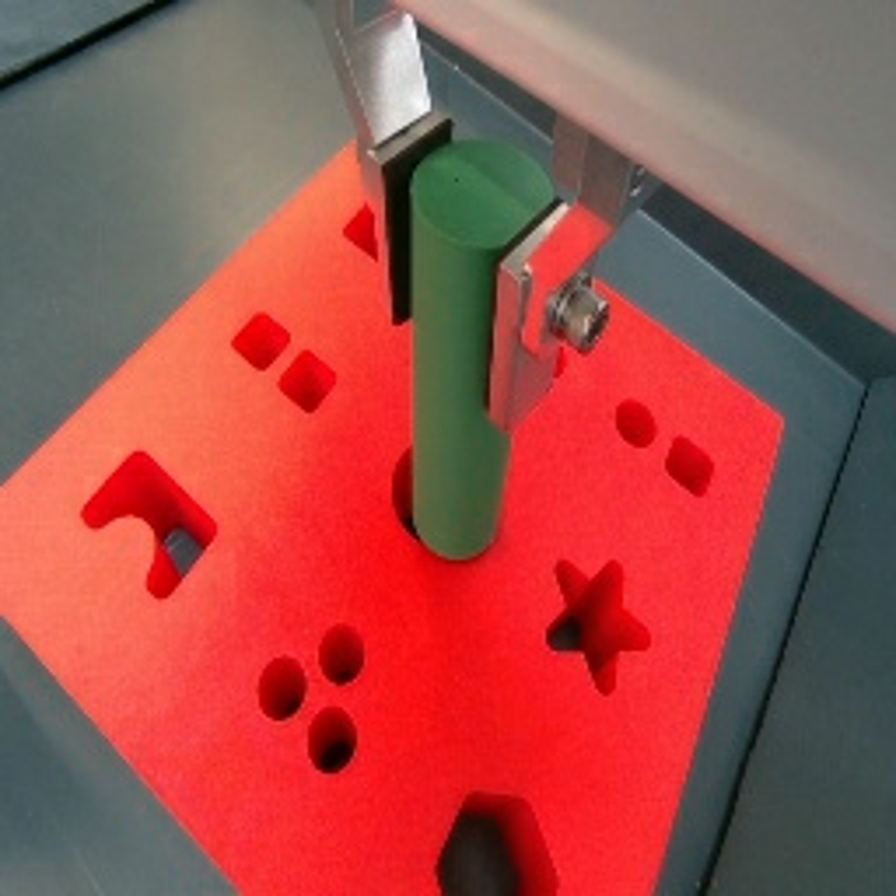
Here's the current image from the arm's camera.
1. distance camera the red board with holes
Estimated at 18.4cm.
